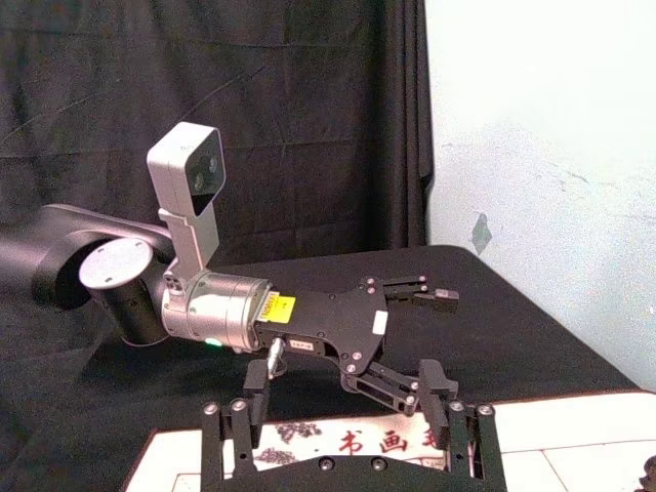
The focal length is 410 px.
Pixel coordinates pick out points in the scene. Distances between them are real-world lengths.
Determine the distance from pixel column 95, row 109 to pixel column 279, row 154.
Approximately 35.1 cm.
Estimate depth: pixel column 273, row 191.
Looks like 88.9 cm.
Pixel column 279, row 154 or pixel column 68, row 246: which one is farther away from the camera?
Pixel column 279, row 154, I'd say.
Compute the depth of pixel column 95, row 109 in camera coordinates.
72.5 cm, roughly.
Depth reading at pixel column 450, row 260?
71.2 cm from the camera.
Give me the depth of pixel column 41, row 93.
Roughly 69.3 cm.
